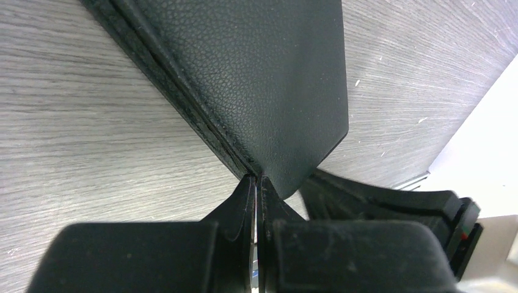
Determine the axial distance between the fingertips and the case near (269,79).
A) 7 cm
B) 4 cm
B)
How far is the case near (269,79) displaced sideways from the gripper fingers? No need to be exact.
Right by 1 cm.
